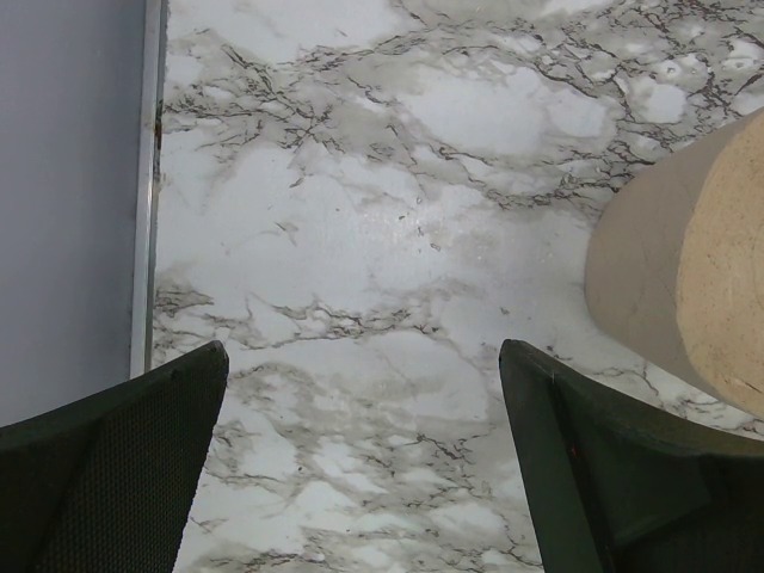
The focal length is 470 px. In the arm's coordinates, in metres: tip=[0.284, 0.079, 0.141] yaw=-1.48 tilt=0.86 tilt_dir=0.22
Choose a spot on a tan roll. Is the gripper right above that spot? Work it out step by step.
Tan roll: pixel (675, 265)
Going straight down, the gripper lands at: (403, 319)
Gap right in the image: about 0.103 m
Gap up in the image: about 0.028 m
Image right, in the arm's axes = (cos(yaw), sin(yaw)) = (cos(-1.48), sin(-1.48)) = (0.091, -0.996)
Image up, in the arm's axes = (-sin(yaw), cos(yaw)) = (0.996, 0.091)
Move = gap right * image right + gap up * image up = 0.103 * (0.091, -0.996) + 0.028 * (0.996, 0.091) = (0.037, -0.100) m
New position = tip + move = (0.284, 0.079) + (0.037, -0.100) = (0.321, -0.021) m
Distance to move = sqrt(0.037^2 + (-0.100)^2) = 0.107 m
Lined up (within 0.02 m)? 0.107 >= 0.02, so no
